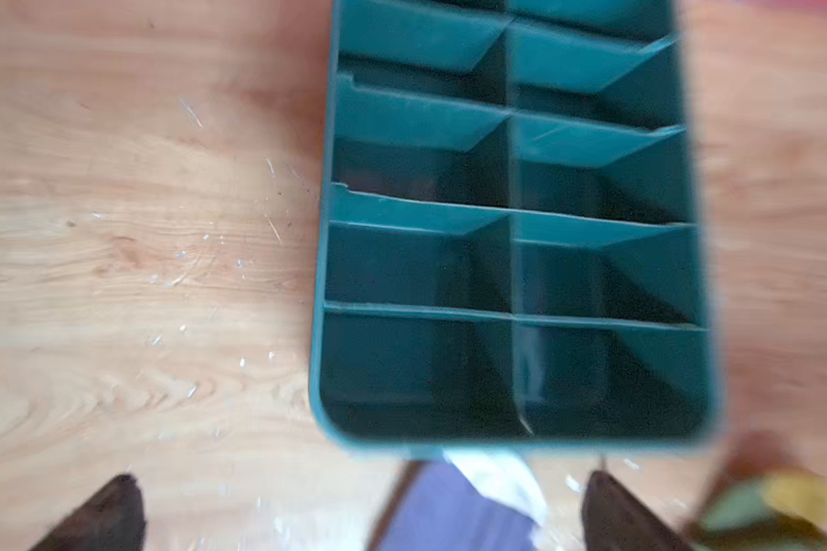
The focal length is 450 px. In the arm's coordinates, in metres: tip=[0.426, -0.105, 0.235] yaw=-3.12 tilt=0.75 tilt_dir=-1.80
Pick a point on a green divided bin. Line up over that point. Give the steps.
Green divided bin: pixel (512, 310)
Where the gripper would land: (278, 413)
Gap right in the image ≈ 0.127 m
Gap up in the image ≈ 0.056 m
Image right, in the arm's axes = (cos(yaw), sin(yaw)) = (cos(-3.12), sin(-3.12)) = (-1.000, -0.022)
Image up, in the arm's axes = (-sin(yaw), cos(yaw)) = (0.022, -1.000)
Move = gap right × image right + gap up × image up = 0.127 × (-1.000, -0.022) + 0.056 × (0.022, -1.000) = (-0.126, -0.059) m
New position = tip + move = (0.426, -0.105) + (-0.126, -0.059) = (0.300, -0.164) m
Distance to move = √((-0.126)² + (-0.059)²) = 0.139 m
Already lined up (within 0.02 m)? 0.139 ≥ 0.02, so no
